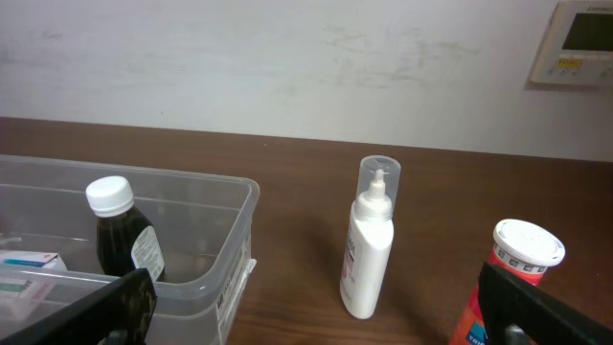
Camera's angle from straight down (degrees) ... 61
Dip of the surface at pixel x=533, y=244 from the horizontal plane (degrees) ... 3
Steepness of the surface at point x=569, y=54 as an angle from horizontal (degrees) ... 89
